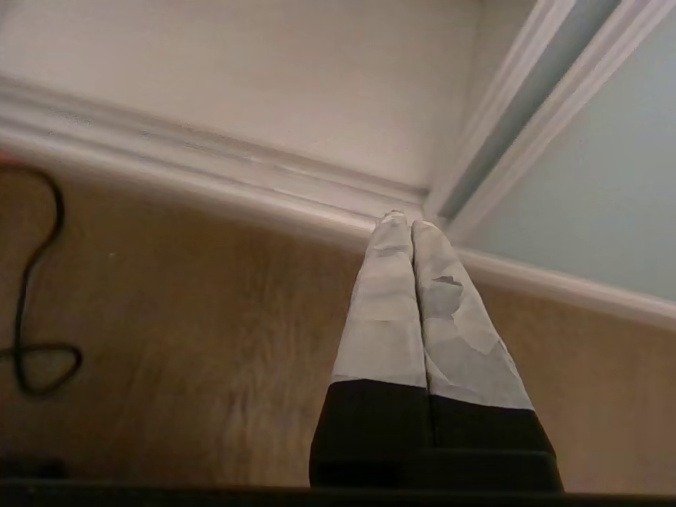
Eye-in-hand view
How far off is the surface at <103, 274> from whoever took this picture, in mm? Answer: Roughly 730 millimeters.
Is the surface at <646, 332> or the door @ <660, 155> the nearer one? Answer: Should be the door @ <660, 155>.
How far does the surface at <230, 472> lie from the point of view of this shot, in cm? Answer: The depth is 65.2 centimeters.
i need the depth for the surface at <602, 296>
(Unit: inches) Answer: The depth is 28.5 inches.
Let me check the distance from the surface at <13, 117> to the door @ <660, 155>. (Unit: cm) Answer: 87.1 centimeters
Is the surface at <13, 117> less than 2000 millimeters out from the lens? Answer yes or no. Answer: yes
